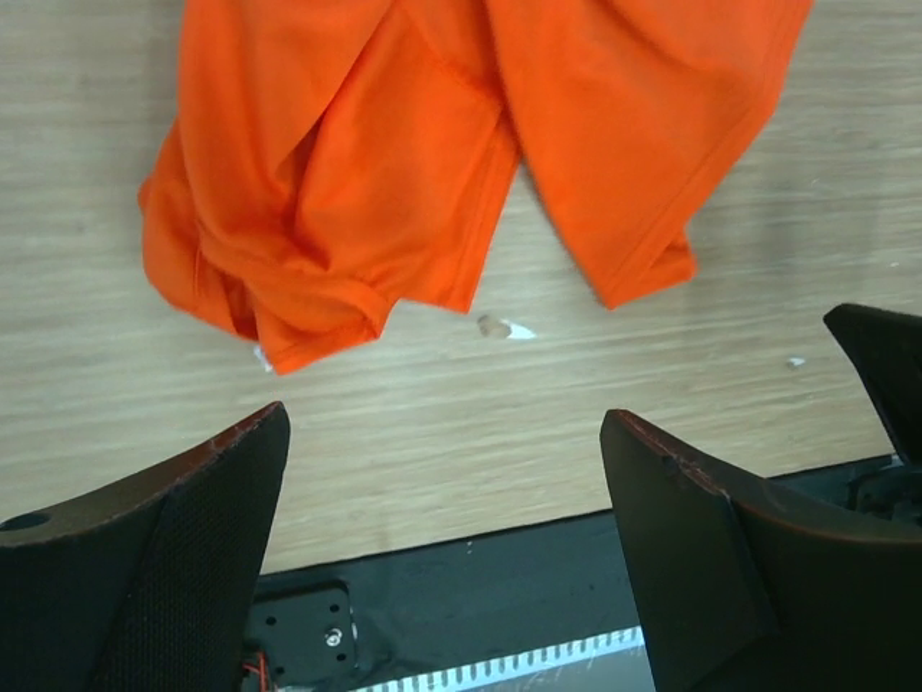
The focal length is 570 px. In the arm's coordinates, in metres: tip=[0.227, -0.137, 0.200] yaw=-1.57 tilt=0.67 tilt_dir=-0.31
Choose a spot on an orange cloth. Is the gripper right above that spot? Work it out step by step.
Orange cloth: pixel (327, 186)
Where the gripper would land: (381, 309)
Gap right in the image ≈ -0.026 m
Gap up in the image ≈ 0.064 m
Image right, in the arm's axes = (cos(yaw), sin(yaw)) = (cos(-1.57), sin(-1.57)) = (0.001, -1.000)
Image up, in the arm's axes = (-sin(yaw), cos(yaw)) = (1.000, 0.001)
Move = gap right · image right + gap up · image up = -0.026 · (0.001, -1.000) + 0.064 · (1.000, 0.001) = (0.064, 0.026) m
Goal = tip + move = (0.227, -0.137) + (0.064, 0.026) = (0.291, -0.111) m
Distance to move = √(0.064² + 0.026²) = 0.069 m
Lined up (within 0.02 m)? 0.069 ≥ 0.02, so no
